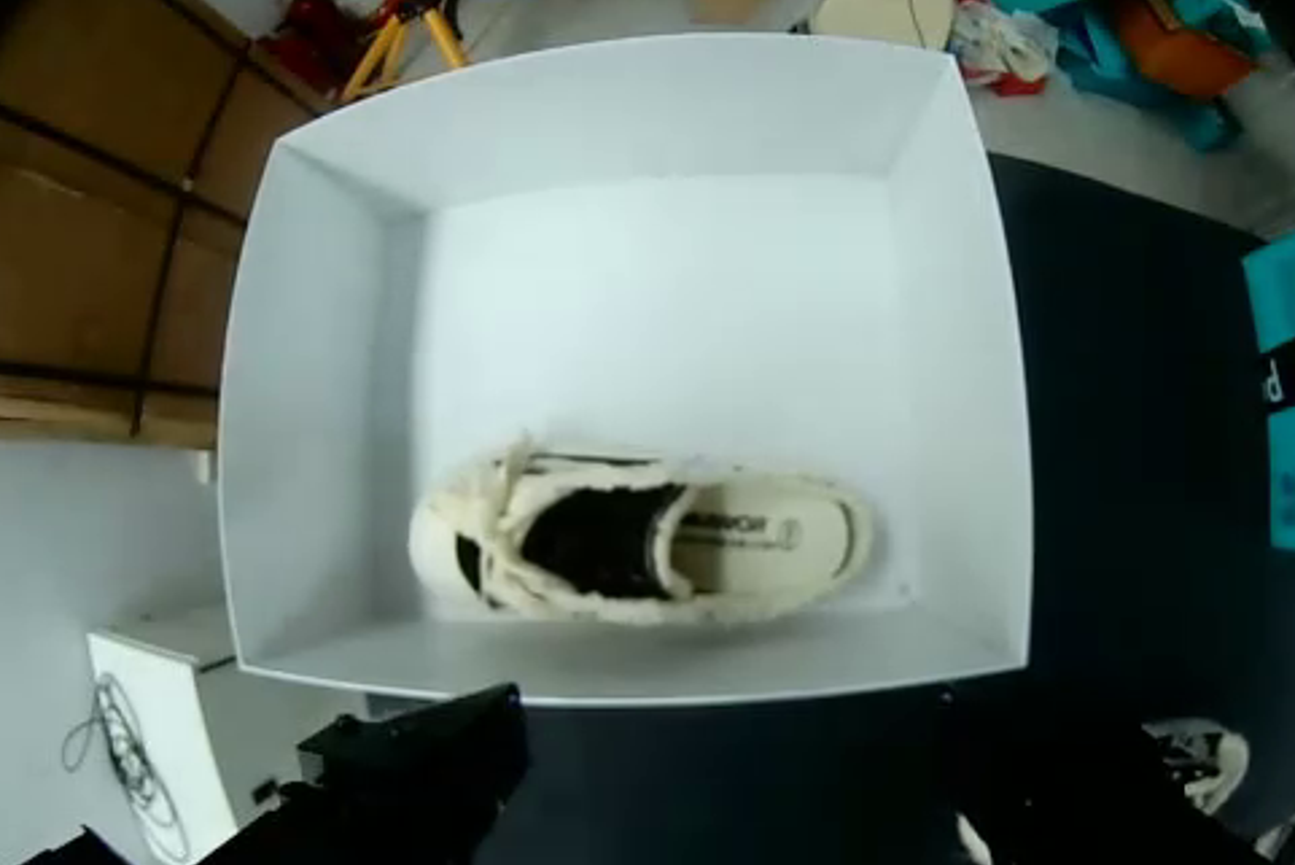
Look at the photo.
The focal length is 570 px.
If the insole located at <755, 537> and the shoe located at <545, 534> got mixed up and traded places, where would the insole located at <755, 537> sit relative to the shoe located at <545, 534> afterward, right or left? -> left
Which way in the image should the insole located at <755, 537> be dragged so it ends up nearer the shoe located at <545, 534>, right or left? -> left
